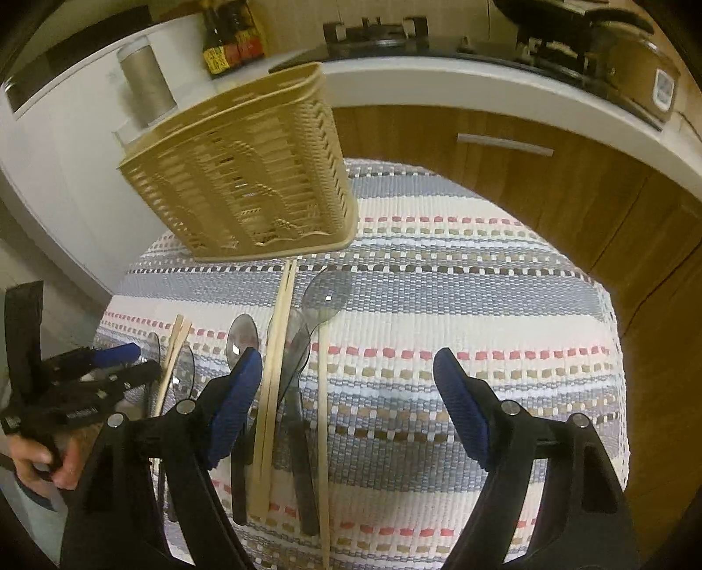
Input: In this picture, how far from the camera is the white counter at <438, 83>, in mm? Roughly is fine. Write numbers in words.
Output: Two hundred thirty-five millimetres
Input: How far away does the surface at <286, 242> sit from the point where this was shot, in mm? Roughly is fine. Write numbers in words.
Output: Two hundred thirty-two millimetres
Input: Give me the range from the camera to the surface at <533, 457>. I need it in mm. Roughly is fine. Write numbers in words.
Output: Fifty-one millimetres
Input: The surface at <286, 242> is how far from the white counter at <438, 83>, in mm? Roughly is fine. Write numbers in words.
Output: Two hundred fifty-one millimetres
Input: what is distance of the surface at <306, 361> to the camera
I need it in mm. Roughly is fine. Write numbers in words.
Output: One hundred eighty-seven millimetres
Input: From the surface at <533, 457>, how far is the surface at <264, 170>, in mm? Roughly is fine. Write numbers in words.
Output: Two hundred two millimetres
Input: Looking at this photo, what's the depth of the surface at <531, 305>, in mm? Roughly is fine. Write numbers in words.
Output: One hundred seventy-five millimetres
